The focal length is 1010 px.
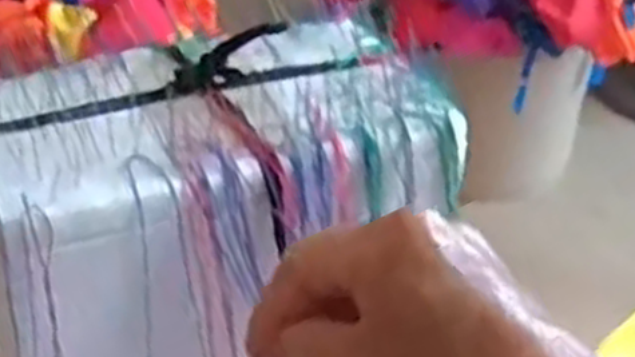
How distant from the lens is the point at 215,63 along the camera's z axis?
581 millimetres

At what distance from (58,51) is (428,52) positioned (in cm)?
55.2

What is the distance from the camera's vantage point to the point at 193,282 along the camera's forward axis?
543 mm

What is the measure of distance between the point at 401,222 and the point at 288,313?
55 mm

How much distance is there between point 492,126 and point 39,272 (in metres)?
1.121

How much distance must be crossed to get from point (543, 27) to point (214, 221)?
3.001ft

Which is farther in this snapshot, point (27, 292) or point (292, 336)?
point (27, 292)

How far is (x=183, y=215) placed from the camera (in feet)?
1.722

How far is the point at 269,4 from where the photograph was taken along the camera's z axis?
2.379m

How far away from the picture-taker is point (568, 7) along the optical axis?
131.5 cm

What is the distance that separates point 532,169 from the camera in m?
1.626

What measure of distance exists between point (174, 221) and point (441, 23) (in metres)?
0.933

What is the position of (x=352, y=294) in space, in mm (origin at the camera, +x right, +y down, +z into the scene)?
(10, 35, 302)

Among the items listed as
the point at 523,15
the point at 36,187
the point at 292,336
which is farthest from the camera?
the point at 523,15

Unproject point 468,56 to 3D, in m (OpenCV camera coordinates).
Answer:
(0.212, -0.170, 1.423)

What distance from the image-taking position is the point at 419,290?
28.2cm

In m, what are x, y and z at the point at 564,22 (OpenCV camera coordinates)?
(0.324, -0.205, 1.331)

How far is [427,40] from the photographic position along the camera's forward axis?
140.9 centimetres

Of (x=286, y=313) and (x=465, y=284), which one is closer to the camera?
(x=465, y=284)

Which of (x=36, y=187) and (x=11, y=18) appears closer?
(x=36, y=187)

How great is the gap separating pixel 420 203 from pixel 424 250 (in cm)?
29.9

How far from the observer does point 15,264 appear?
0.493 meters

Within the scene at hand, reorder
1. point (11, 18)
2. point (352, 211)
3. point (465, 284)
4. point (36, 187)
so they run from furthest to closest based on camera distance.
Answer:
1. point (11, 18)
2. point (352, 211)
3. point (36, 187)
4. point (465, 284)
